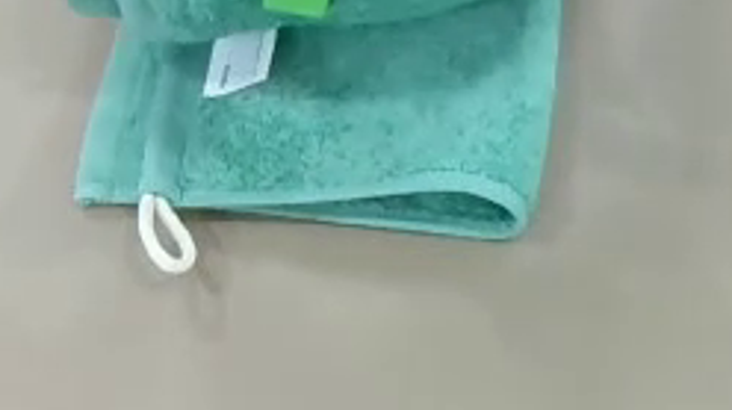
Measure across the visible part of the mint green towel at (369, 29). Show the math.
True size ≈ 20.4 cm
Edge pixels: (69, 2), (557, 46)
Size in the image = sqrt((557 - 69)^2 + (46 - 2)^2) = 490 px
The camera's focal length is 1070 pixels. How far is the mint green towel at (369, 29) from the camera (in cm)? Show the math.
Distance = focal length * true size / size in the image = 1070 * 20.4 / 490 = 44.5 cm
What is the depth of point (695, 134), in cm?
41.6
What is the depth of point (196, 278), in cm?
38.4
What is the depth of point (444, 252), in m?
0.388
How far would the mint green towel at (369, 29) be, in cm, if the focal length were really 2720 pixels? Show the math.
Distance = focal length * true size / size in the image = 2720 * 20.4 / 490 = 113.2 cm
